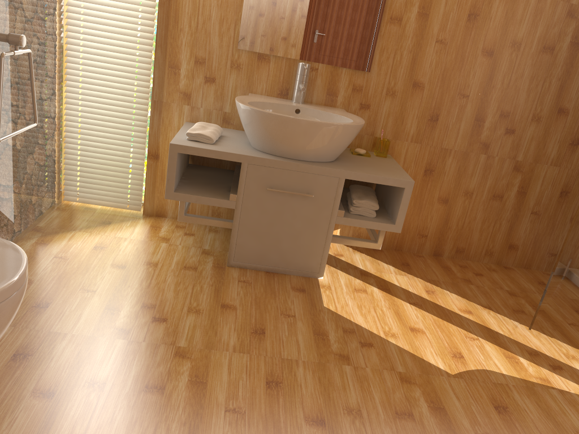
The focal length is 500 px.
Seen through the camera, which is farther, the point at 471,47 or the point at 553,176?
the point at 553,176

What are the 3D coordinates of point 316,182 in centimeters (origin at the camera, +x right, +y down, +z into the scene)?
(12, -16, 232)

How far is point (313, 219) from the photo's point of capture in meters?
2.39

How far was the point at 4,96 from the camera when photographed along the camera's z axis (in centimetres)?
200

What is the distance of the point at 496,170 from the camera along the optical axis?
2.87m

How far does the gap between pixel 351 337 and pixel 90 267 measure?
1.19 m

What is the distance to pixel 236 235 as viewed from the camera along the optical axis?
94.5 inches

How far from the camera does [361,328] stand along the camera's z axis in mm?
2147

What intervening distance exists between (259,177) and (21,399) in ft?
4.18

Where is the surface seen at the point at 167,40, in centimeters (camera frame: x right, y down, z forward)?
(-62, -89, 253)

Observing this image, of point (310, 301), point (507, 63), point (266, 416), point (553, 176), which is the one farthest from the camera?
point (553, 176)

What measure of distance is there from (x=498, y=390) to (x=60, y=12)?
8.43 feet

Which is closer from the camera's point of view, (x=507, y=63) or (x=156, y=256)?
(x=156, y=256)

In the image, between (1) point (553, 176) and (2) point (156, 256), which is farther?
(1) point (553, 176)

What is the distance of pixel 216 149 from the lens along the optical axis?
2.26 metres

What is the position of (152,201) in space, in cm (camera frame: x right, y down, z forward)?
(-78, -9, 284)

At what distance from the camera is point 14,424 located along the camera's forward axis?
4.54ft

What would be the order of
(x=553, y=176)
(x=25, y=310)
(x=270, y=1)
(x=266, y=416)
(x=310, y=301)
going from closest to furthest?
(x=266, y=416) < (x=25, y=310) < (x=310, y=301) < (x=270, y=1) < (x=553, y=176)

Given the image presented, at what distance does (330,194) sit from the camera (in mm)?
2345

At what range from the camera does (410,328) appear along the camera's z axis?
222 cm

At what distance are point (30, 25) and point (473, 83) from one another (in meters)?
2.16

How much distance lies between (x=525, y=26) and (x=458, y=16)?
14.1 inches

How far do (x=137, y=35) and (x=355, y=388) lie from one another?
196cm
